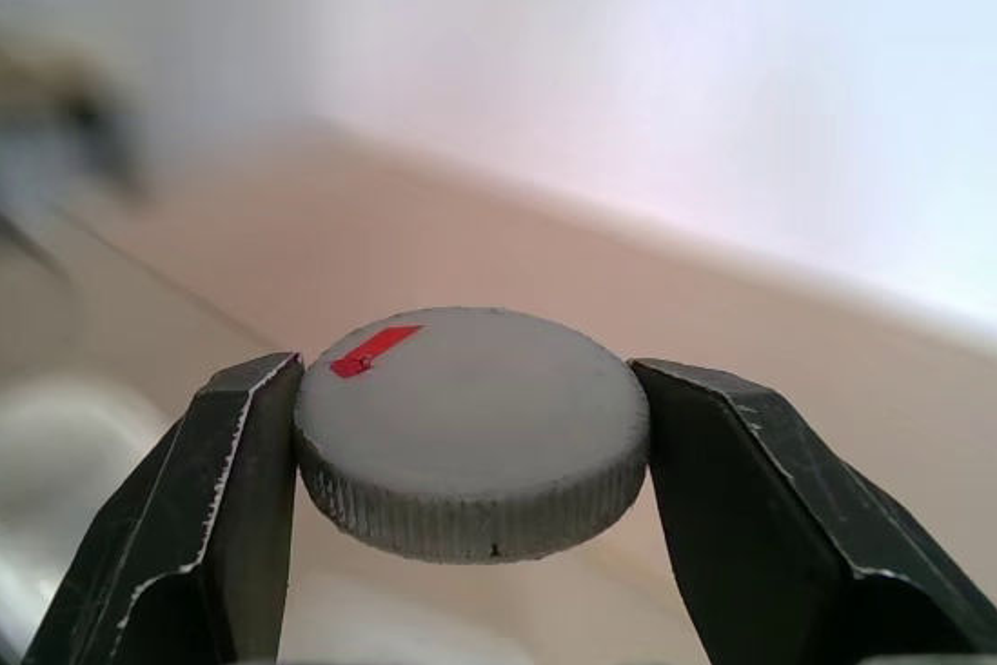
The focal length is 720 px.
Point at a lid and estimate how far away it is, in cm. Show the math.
Location: (469, 429)
Edges: (298, 436), (647, 436)
Apparent size = 647 − 298 = 349 px
Real size ≈ 4.3 cm
Depth = focal length × real size / apparent size = 720 × 4.3 / 349 = 8.9 cm
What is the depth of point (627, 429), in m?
0.088
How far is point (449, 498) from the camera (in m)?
0.078
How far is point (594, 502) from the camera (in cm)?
8.2
